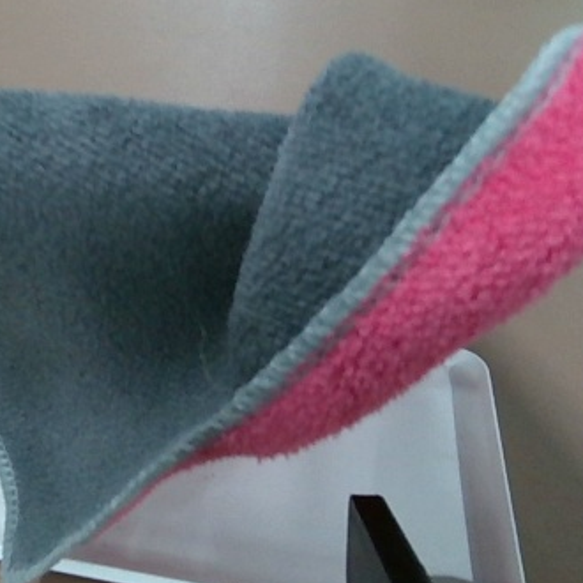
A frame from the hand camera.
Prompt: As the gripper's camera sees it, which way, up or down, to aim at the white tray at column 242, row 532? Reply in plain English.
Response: Move down in the image.

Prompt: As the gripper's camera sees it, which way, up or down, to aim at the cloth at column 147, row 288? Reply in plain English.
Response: Move up in the image.

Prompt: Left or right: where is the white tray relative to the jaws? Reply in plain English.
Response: For the white tray, it's right.

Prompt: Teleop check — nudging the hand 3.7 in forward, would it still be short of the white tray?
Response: Nope.

